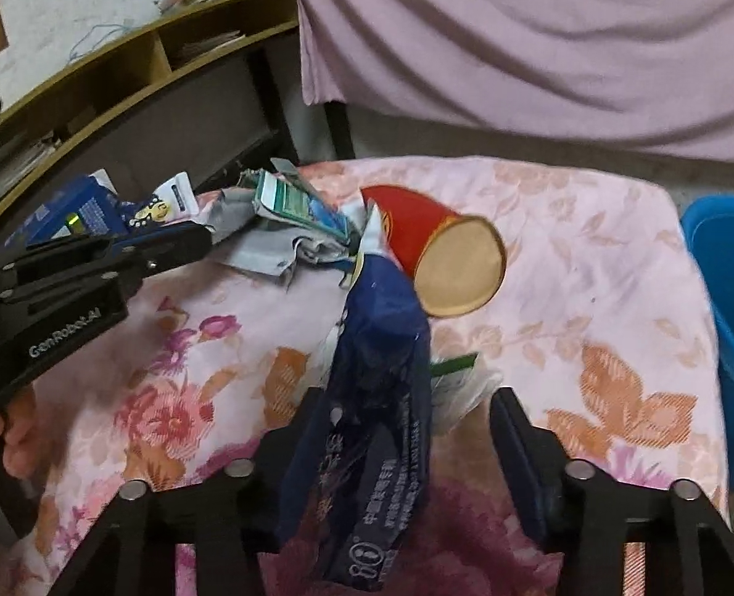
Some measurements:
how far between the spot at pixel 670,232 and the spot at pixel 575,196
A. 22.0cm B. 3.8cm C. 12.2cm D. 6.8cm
D. 6.8cm
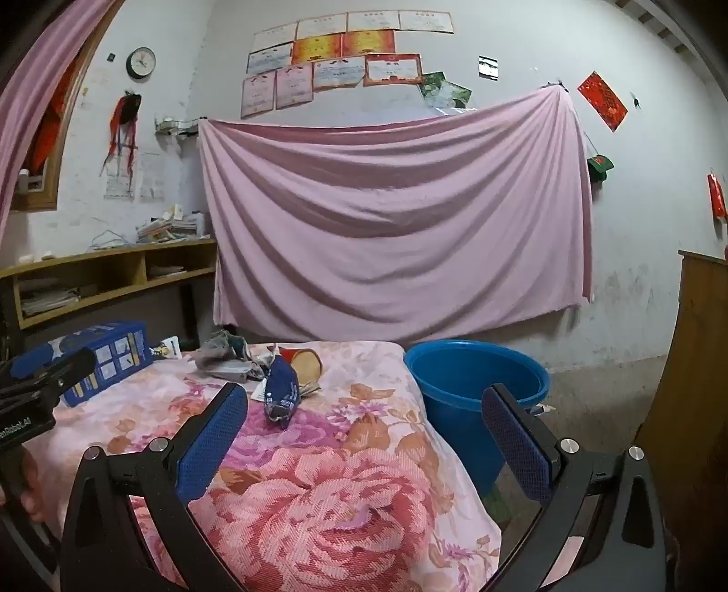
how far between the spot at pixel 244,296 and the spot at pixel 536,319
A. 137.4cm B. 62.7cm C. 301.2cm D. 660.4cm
A. 137.4cm
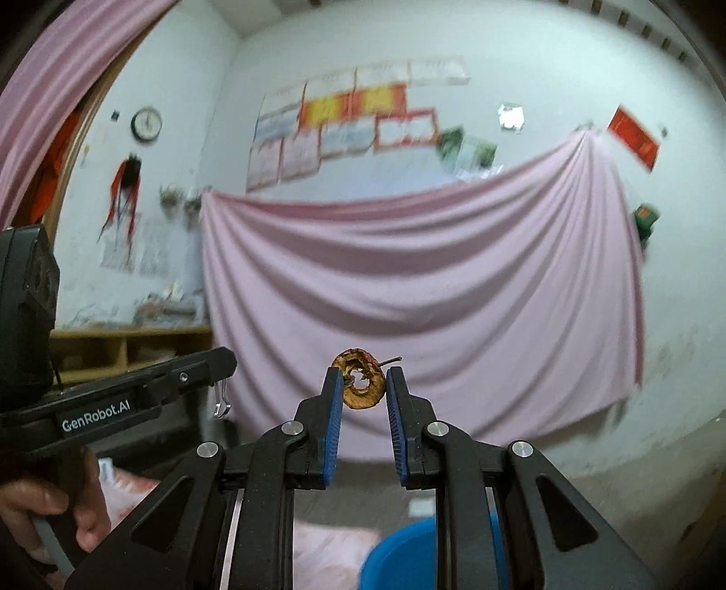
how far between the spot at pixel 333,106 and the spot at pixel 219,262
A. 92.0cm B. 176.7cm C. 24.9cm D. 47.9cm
A. 92.0cm
